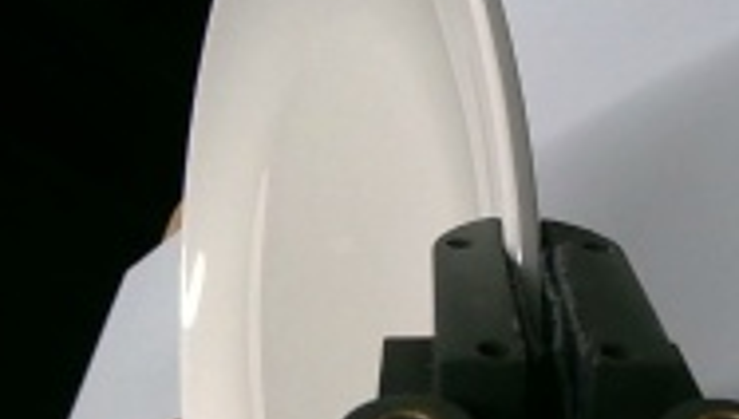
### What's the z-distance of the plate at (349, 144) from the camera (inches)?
8.4 inches

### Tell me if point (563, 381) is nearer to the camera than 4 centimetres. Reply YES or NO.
NO

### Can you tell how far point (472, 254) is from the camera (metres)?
0.099 metres

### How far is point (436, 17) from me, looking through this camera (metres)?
0.173 metres

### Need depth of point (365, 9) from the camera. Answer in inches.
7.9 inches

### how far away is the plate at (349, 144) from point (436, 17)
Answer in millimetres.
49 millimetres

